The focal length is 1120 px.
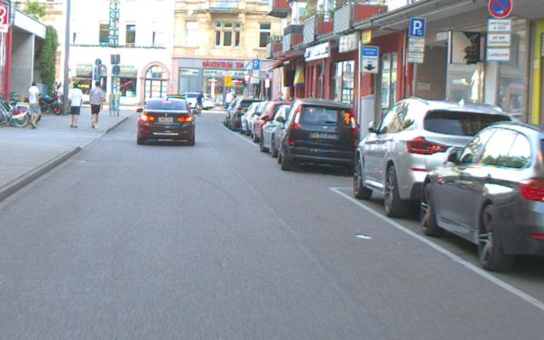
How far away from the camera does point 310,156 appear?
24684 millimetres

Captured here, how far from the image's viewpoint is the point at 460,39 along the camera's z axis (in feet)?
96.3

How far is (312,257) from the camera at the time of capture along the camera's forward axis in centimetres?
1117

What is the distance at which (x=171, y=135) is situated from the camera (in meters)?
33.7

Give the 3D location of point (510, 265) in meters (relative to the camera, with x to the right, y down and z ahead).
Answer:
(2.32, 0.88, 11.18)

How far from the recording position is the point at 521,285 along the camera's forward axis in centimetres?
1040

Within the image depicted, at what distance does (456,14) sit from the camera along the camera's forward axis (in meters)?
32.0

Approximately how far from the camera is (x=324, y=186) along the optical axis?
21096 millimetres

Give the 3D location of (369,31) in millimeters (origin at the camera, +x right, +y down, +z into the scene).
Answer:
(3436, -4678, 39907)

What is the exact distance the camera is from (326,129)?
2475 centimetres

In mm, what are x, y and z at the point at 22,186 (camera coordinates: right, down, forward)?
(-4068, 258, 18140)

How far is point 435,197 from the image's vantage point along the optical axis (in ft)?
45.4
